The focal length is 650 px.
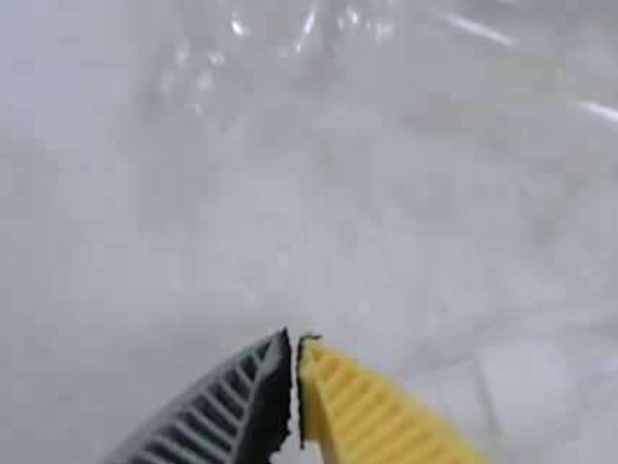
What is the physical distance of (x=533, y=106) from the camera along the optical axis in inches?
6.43

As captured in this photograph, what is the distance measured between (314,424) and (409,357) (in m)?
0.042

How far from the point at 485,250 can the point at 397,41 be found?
0.062 metres

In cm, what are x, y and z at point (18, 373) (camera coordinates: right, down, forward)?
(-7.4, 3.6, 17.0)

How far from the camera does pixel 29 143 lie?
0.621 ft

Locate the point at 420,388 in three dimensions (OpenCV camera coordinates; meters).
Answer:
(0.026, 0.036, 0.149)

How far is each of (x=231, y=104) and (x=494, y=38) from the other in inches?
2.84

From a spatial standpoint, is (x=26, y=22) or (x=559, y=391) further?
(x=26, y=22)

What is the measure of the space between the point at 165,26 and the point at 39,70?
3.9 centimetres

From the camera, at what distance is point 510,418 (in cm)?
14.4

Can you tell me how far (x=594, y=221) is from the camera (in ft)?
0.500

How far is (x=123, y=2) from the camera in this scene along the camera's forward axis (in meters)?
0.197

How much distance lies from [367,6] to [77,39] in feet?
0.281

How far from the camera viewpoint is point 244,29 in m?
0.185

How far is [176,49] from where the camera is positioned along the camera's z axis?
0.188 meters

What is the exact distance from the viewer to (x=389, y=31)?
0.176 meters

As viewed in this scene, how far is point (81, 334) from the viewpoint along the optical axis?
168 millimetres

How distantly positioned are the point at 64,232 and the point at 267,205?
5.6 cm

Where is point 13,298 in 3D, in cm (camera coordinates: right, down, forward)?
(-7.8, 1.8, 17.6)
